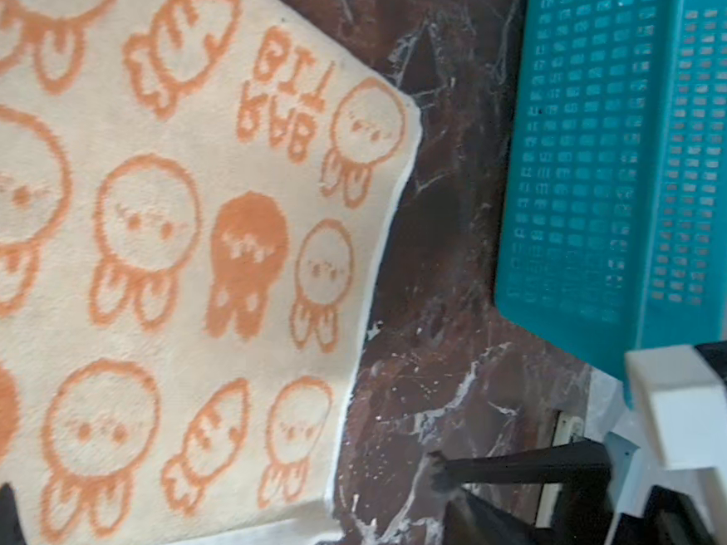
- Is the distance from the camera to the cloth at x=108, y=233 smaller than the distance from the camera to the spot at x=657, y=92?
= yes
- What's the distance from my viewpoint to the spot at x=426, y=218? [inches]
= 15
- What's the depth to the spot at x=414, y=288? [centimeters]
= 39
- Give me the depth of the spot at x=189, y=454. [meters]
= 0.25
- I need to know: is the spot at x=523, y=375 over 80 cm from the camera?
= no
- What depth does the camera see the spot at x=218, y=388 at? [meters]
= 0.26
